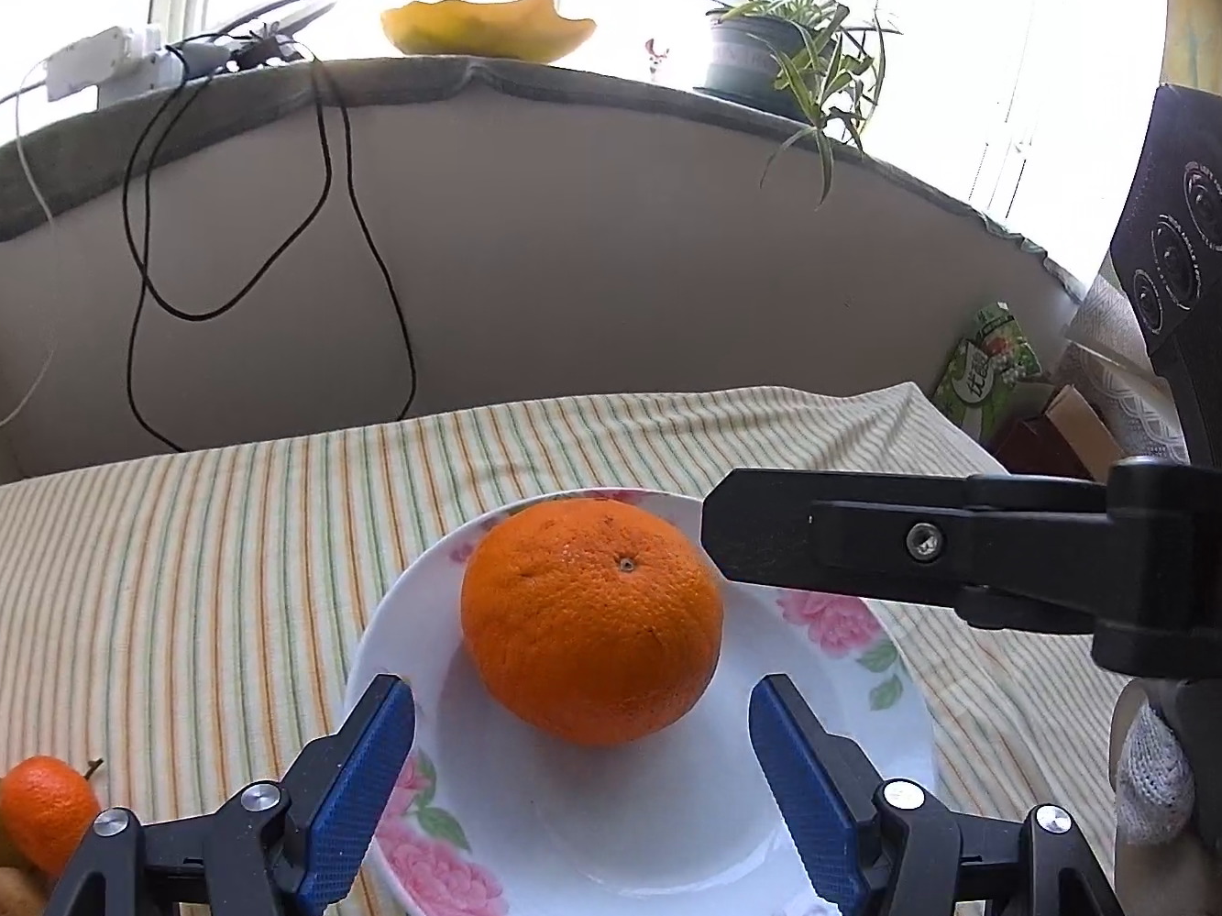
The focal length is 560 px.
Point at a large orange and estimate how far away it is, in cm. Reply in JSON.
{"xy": [590, 610], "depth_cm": 13.1}
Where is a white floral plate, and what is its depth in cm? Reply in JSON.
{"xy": [631, 887], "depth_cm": 13.2}
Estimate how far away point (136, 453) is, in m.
0.38
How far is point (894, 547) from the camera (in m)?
0.07
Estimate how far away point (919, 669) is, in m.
0.20
